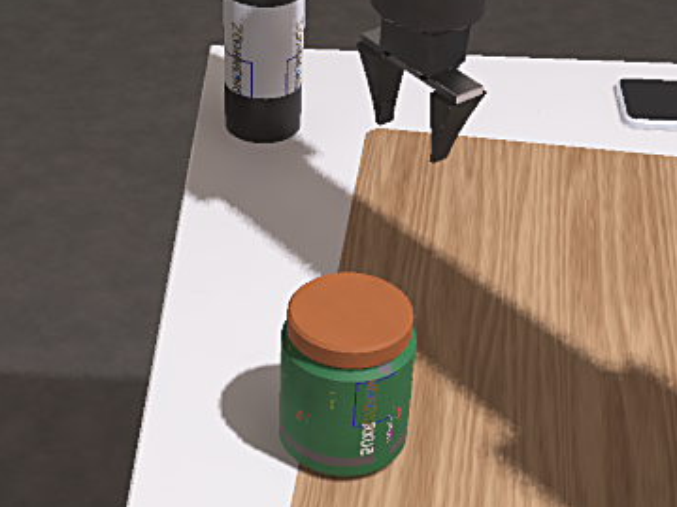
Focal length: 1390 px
Of the jar located at (x=346, y=374) and the point at (x=491, y=115), the one in front from the camera's view is the jar located at (x=346, y=374).
The scene depth at the point at (x=234, y=12) is 40.3 inches.
The point at (x=374, y=325) has a depth from the camera of 29.7 inches.
The point at (x=197, y=97) is farther from the camera than the point at (x=334, y=368) by 82.6 inches.
The estimated depth of the point at (x=289, y=157) from the camera is 42.0 inches.
Along the camera's viewing axis, the point at (x=364, y=460) is 30.9 inches out.
